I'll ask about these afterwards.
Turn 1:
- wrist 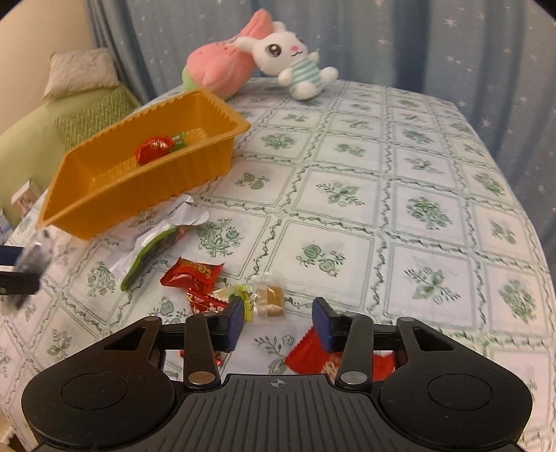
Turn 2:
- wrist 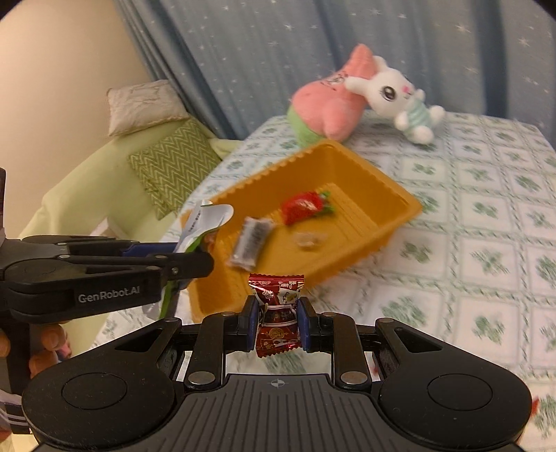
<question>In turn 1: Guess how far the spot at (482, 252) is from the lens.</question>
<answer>I'd say 0.20 metres.</answer>
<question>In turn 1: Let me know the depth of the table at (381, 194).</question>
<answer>Around 0.26 metres.</answer>
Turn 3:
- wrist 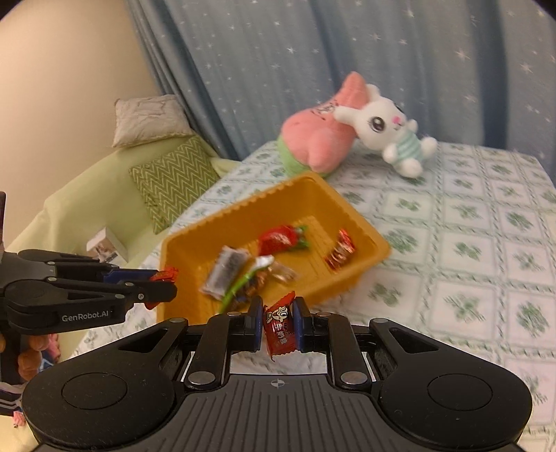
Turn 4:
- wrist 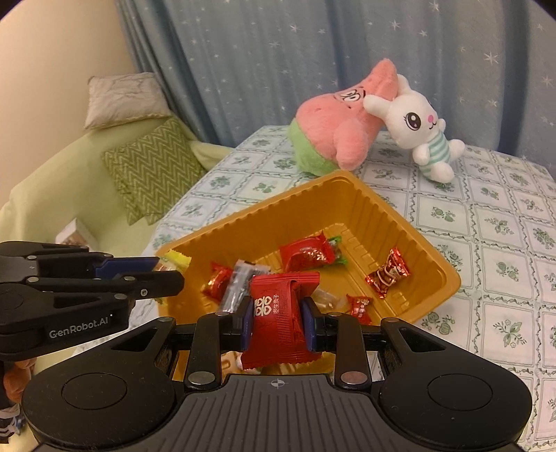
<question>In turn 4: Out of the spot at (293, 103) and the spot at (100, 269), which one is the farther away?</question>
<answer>The spot at (293, 103) lies farther out.</answer>
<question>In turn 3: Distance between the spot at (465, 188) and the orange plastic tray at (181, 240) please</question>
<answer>I'd say 0.50 metres.</answer>
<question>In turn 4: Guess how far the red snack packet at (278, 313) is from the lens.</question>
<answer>Around 0.13 metres.</answer>
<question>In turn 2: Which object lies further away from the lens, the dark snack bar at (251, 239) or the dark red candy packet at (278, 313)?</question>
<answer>My answer is the dark snack bar.</answer>
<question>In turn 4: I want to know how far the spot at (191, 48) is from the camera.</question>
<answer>Around 0.89 metres.</answer>
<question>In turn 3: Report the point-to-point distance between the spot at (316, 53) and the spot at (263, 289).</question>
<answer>Roughly 0.76 metres in a straight line.</answer>
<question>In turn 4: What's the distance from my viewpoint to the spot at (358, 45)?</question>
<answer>Roughly 0.57 metres.</answer>
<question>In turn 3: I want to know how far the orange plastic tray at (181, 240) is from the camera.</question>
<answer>I'd estimate 0.40 metres.</answer>
